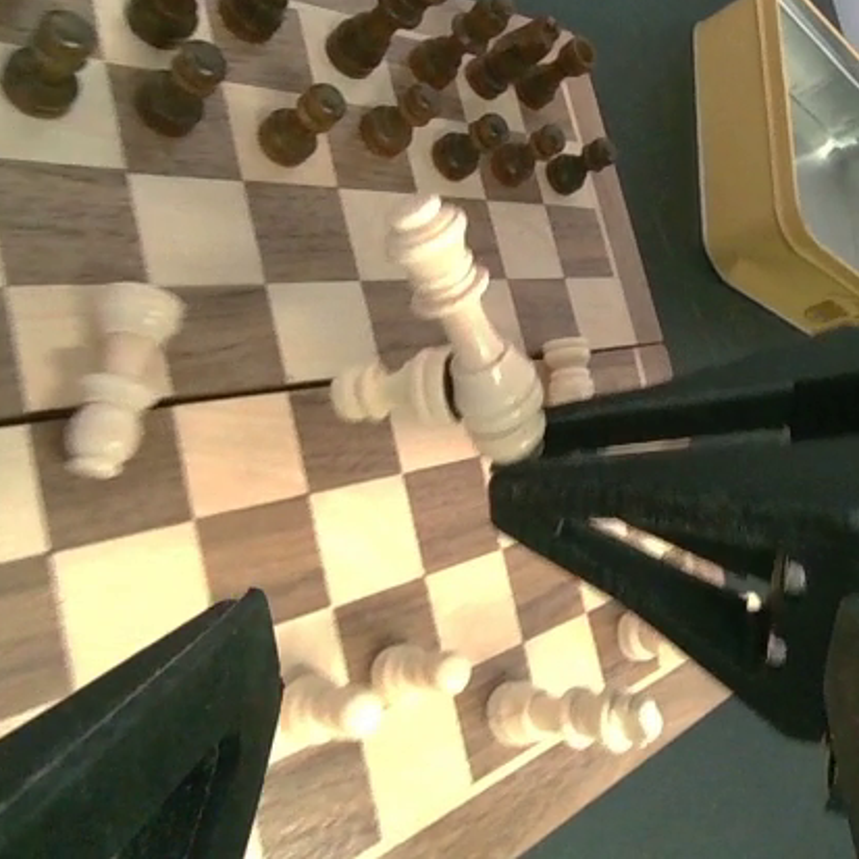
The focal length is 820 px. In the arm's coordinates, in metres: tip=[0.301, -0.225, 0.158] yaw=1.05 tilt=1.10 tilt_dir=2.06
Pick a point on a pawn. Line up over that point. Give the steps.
Pawn: pixel (290, 132)
Going straight down, the gripper lands at: (148, 674)
Error right in the picture ≈ 0.005 m
Error up in the picture ≈ 0.140 m
Picture right, in the arm's axes = (cos(yaw), sin(yaw)) = (cos(1.05), sin(1.05)) = (0.498, 0.867)
Picture up, in the arm's axes = (-sin(yaw), cos(yaw)) = (-0.867, 0.498)
Move = error right × picture right + error up × picture up = 0.005 × (0.498, 0.867) + 0.140 × (-0.867, 0.498) = (-0.119, 0.074) m
Target = tip + move = (0.301, -0.225) + (-0.119, 0.074) = (0.182, -0.151) m
Distance to move = √((-0.119)² + 0.074²) = 0.140 m
Lined up before moving (within 0.02 m)? 0.140 ≥ 0.02, so no
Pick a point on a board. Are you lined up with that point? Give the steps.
Board: pixel (17, 213)
Going straight down, the gripper lands at: (148, 674)
Error right in the picture ≈ -0.048 m
Error up in the picture ≈ 0.094 m
Picture right, in the arm's axes = (cos(yaw), sin(yaw)) = (cos(1.05), sin(1.05)) = (0.498, 0.867)
Picture up, in the arm's axes = (-sin(yaw), cos(yaw)) = (-0.867, 0.498)
Move = error right × picture right + error up × picture up = -0.048 × (0.498, 0.867) + 0.094 × (-0.867, 0.498) = (-0.105, 0.005) m
Target = tip + move = (0.301, -0.225) + (-0.105, 0.005) = (0.196, -0.220) m
Distance to move = √((-0.105)² + 0.005²) = 0.105 m
Lined up (within 0.02 m)? 0.105 ≥ 0.02, so no
